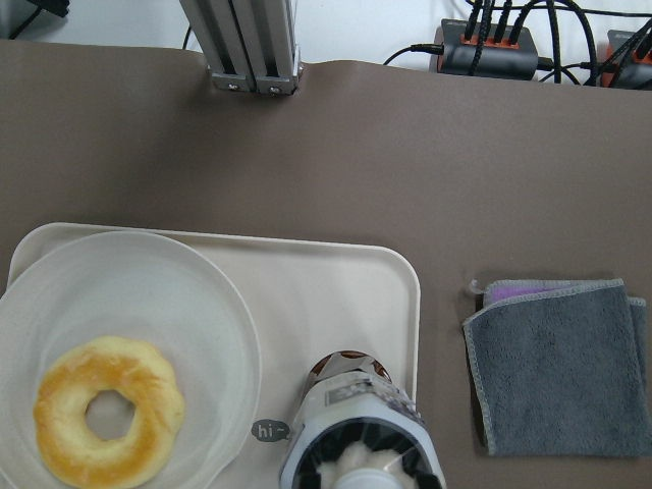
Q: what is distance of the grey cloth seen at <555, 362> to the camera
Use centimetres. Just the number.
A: 34.8
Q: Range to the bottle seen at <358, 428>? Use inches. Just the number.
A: 7.1
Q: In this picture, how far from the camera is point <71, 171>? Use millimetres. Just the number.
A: 374
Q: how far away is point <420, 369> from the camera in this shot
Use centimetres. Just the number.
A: 35.4
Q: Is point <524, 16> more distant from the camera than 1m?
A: no
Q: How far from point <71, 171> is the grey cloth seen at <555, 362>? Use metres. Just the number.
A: 0.400
